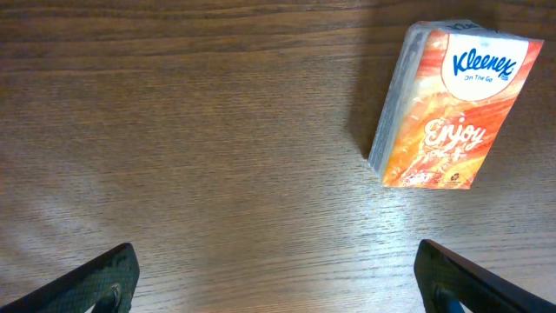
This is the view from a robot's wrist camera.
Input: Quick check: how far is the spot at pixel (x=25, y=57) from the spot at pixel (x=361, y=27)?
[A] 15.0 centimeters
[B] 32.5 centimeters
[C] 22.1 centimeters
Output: [A] 15.0 centimeters
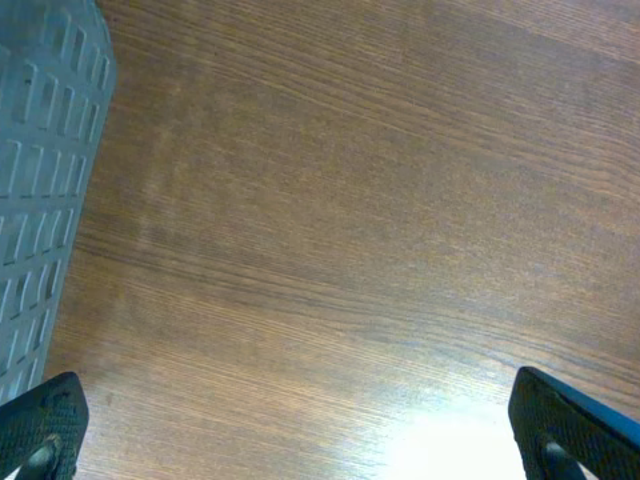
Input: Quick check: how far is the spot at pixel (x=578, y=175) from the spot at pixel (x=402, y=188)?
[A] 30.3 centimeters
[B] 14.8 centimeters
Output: [B] 14.8 centimeters
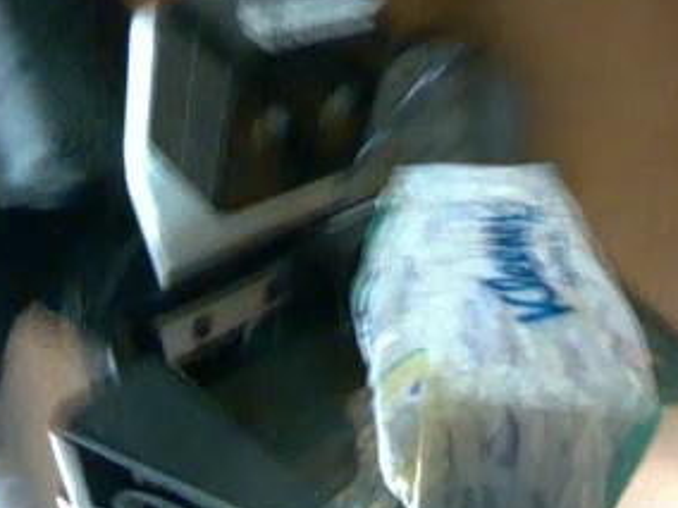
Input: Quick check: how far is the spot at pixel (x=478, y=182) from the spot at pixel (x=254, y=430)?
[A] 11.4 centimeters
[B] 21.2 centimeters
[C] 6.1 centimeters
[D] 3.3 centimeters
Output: [A] 11.4 centimeters
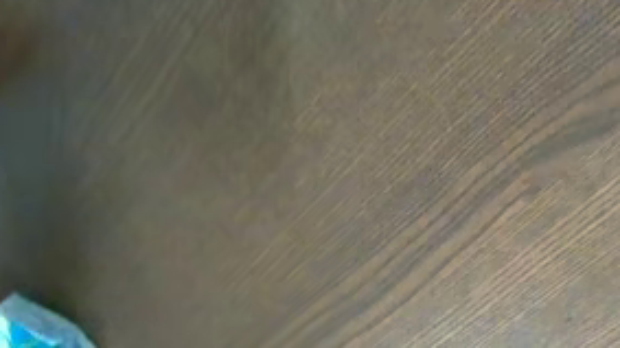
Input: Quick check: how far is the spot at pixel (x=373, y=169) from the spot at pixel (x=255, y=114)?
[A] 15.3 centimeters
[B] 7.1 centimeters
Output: [B] 7.1 centimeters
